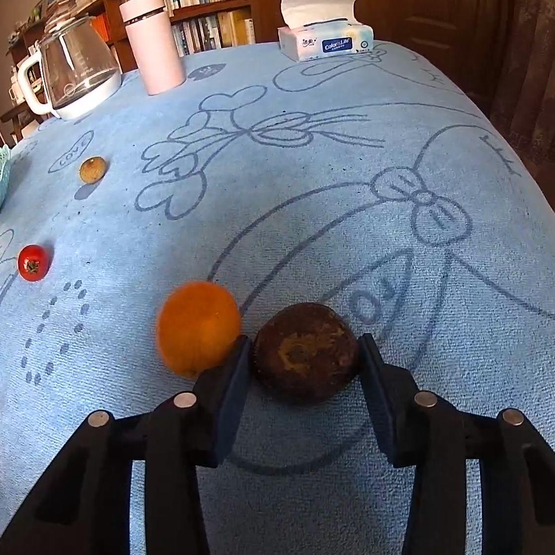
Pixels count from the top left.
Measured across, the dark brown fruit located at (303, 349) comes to 0.038 meters.
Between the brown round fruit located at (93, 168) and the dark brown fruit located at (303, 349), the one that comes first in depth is the dark brown fruit.
